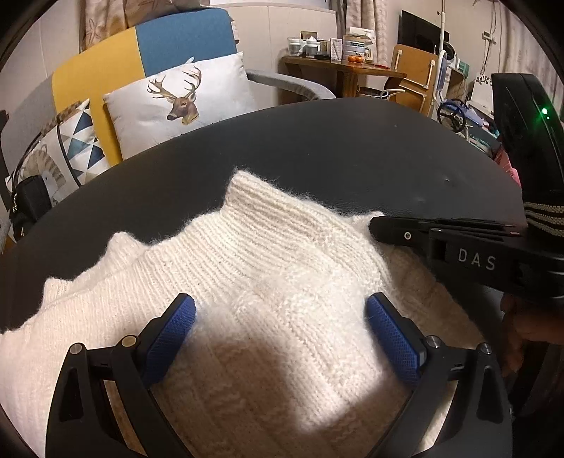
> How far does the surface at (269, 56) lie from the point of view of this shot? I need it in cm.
91
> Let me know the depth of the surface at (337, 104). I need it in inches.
14
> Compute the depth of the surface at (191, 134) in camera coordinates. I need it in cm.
30
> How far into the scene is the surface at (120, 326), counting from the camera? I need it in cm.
10
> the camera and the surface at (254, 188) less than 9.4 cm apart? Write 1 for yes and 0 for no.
0
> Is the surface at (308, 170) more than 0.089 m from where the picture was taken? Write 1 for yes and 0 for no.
1
